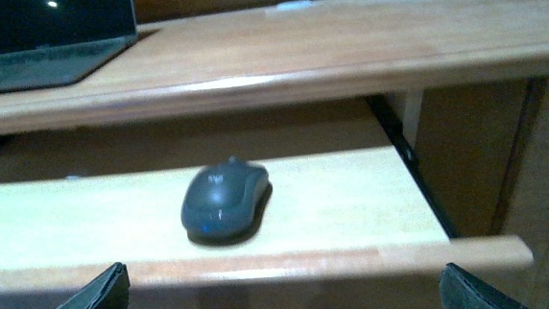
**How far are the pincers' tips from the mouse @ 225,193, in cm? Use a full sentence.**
The gap from the gripper tips to the mouse @ 225,193 is around 16.8 cm.

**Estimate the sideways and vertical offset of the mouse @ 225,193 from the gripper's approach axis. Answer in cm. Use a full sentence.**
Aligning the claw with the mouse @ 225,193 in the end effector's frame takes 2.6 cm left and 6.3 cm down.

